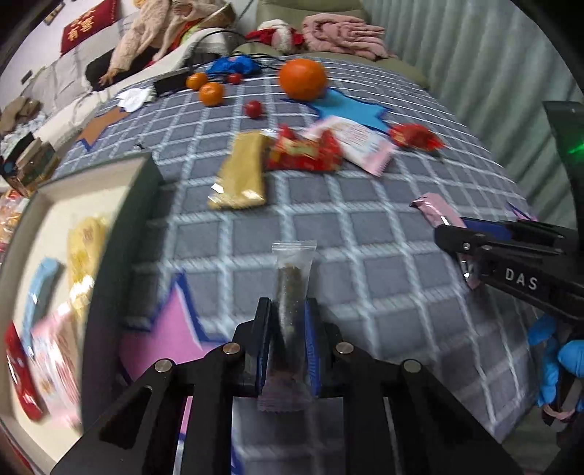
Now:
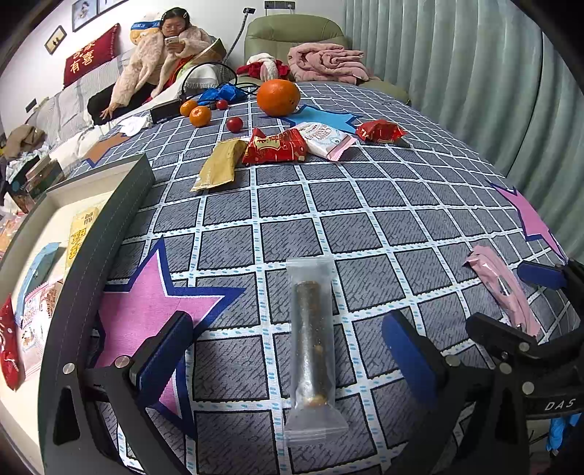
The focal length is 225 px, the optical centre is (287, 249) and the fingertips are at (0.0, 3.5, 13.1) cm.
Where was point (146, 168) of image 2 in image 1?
[153, 171]
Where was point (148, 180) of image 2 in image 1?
[155, 183]
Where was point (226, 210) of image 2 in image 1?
[257, 241]
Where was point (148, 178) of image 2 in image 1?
[155, 181]
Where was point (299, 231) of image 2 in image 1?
[342, 279]
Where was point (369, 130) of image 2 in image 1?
[407, 136]
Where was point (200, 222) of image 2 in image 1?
[227, 255]
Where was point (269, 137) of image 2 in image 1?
[302, 140]
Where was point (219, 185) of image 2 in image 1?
[246, 204]
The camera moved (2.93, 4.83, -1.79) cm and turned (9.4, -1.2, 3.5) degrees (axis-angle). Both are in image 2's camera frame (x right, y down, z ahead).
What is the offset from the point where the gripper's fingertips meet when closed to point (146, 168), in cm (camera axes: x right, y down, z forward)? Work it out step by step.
In image 1: (153, 171)
Lens distortion: too large to triangulate
Estimated depth: about 18.0 cm
Right of the camera: about -13.9 cm
Down from the camera: about -7.9 cm
Offset = (right, down, depth) - fingertips = (-13.9, -7.9, 18.0) - (0.0, 3.5, 13.1) = (-13.9, -11.4, 4.9) cm
Between the fingers? no
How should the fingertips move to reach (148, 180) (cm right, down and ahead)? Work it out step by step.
In image 1: (155, 183)
Lens distortion: too large to triangulate
Estimated depth: about 18.7 cm
Right of the camera: about -14.0 cm
Down from the camera: about -6.9 cm
Offset = (right, down, depth) - fingertips = (-14.0, -6.9, 18.7) - (0.0, 3.5, 13.1) = (-14.0, -10.4, 5.6) cm
Between the fingers? no
